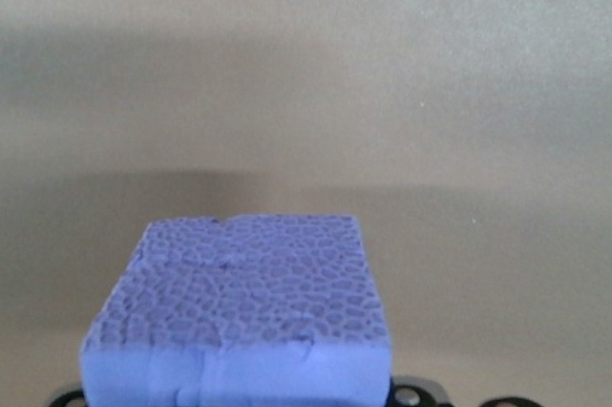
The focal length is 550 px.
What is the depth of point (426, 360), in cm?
24.4
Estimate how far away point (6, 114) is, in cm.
22.2
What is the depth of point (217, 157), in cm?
22.6
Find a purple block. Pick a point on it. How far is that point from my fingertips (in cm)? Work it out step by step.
Where the fingertips would meet: at (256, 343), depth ≈ 16.4 cm
Purple block: at (249, 312), depth ≈ 11.1 cm
Ahead = object depth - fingertip depth = 11.1 - 16.4 = -5.3 cm
Right of the fingertips ≈ 0.2 cm
Down from the fingertips ≈ -2.6 cm
Total distance = √(ahead² + right² + down²) = √((-5.3)² + 0.2² + (-2.6)²) = 5.9 cm
